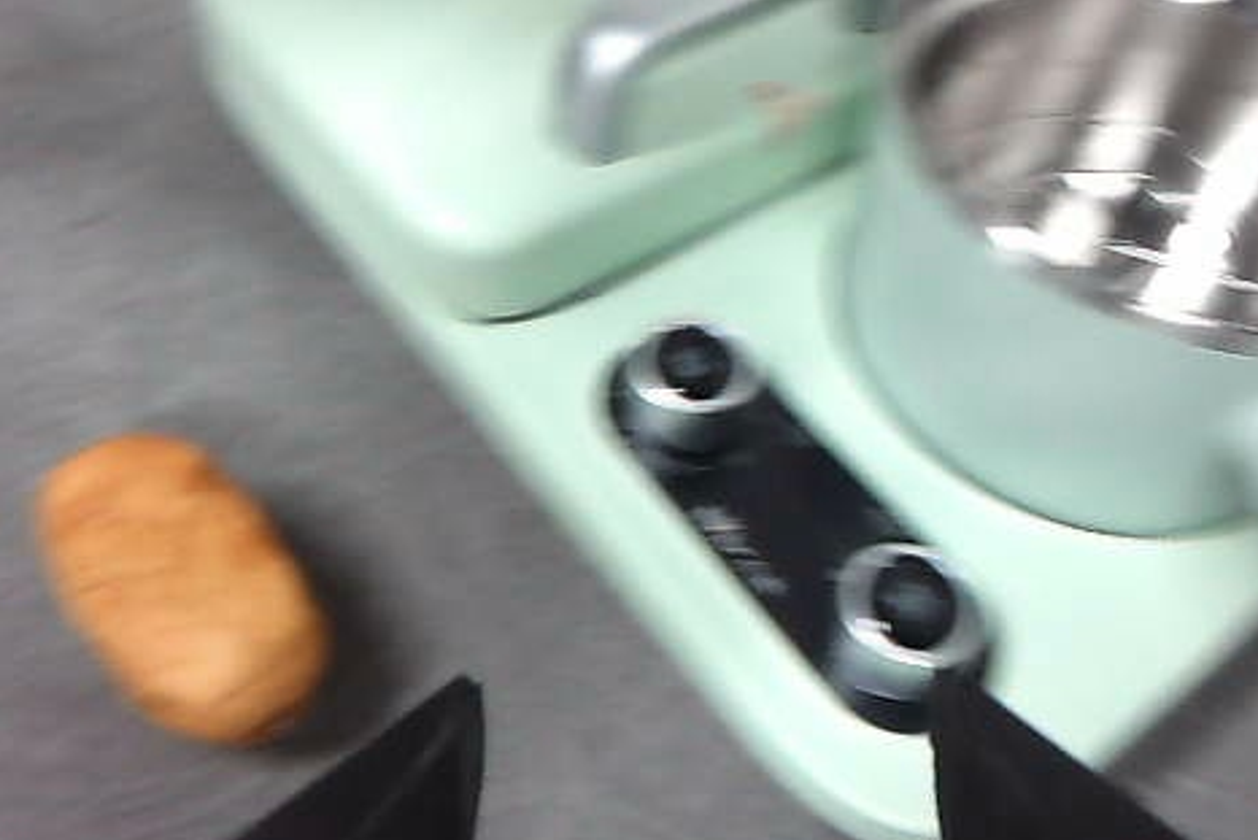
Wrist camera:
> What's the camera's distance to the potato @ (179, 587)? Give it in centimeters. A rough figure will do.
31 centimeters
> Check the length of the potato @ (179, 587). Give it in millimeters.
95 millimeters
